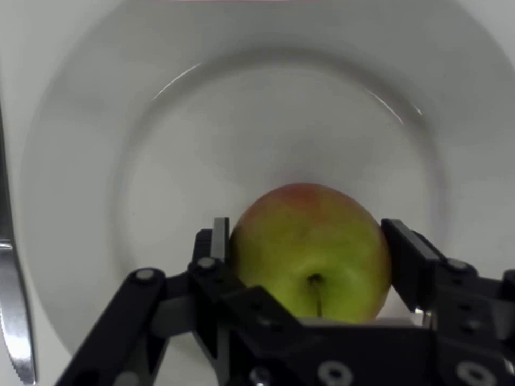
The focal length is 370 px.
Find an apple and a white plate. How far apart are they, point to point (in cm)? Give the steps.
Apple: at (308, 240), depth ~ 13.7 cm
White plate: at (219, 101), depth ~ 19.2 cm
Gap across the image ~ 7.4 cm
Depth gap = 19.2 - 13.7 = 5.5 cm
Total distance = sqrt(gap across the image**2 + depth gap**2) = sqrt(7.4**2 + 5.5**2) = 9.2 cm
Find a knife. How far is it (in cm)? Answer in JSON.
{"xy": [14, 317], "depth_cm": 21.9}
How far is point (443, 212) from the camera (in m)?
0.197
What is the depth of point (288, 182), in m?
0.199
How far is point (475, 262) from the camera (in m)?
0.196
